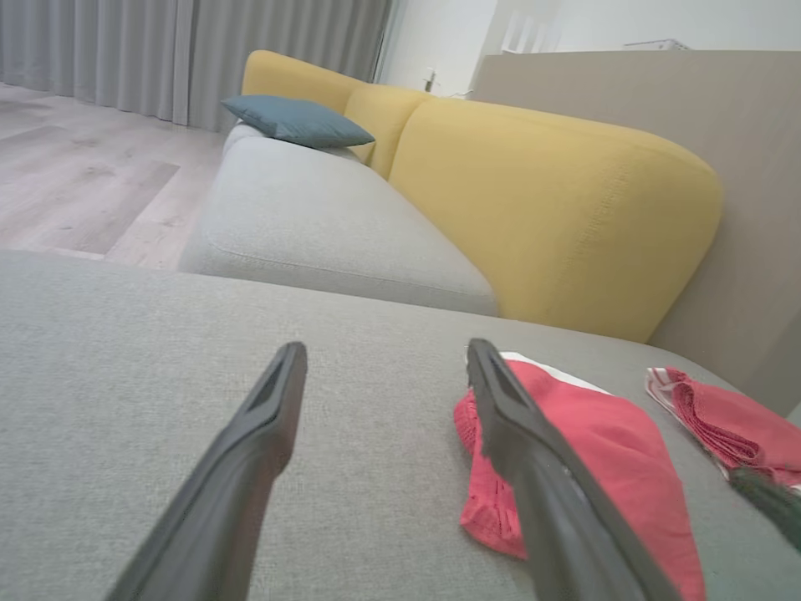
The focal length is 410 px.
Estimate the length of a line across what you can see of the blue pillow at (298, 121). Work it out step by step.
Real span ≈ 65.8 cm
Endpoints: (222, 103), (373, 139)
Span in the image = √((373 - 222)² + (139 - 103)²) = 155 px
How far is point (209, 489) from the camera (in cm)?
6.4
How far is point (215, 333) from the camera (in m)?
0.335
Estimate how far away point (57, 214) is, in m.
1.275
